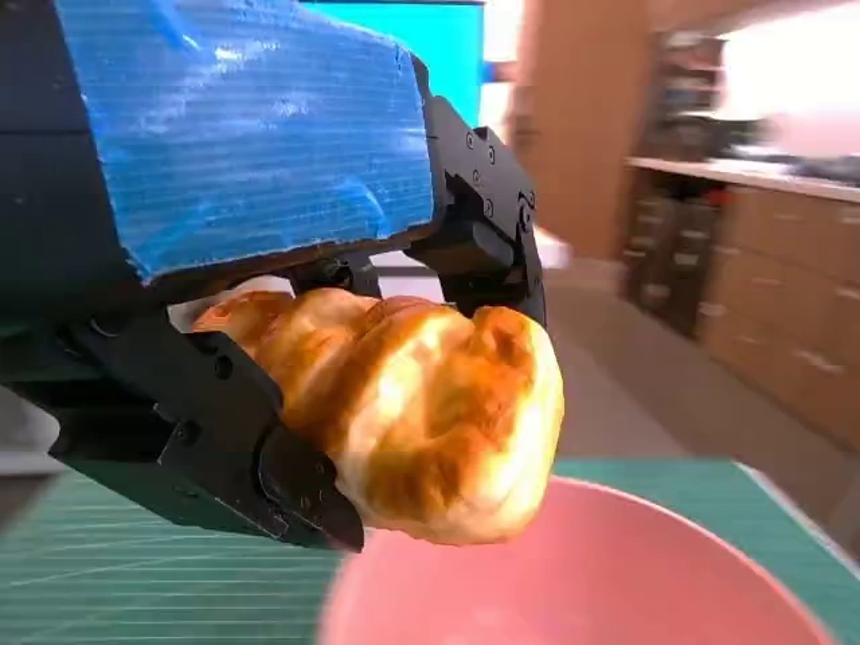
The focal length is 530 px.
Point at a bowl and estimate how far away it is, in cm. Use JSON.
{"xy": [608, 570], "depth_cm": 27.4}
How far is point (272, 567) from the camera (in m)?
0.334
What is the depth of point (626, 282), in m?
3.258
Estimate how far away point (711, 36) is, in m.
2.789
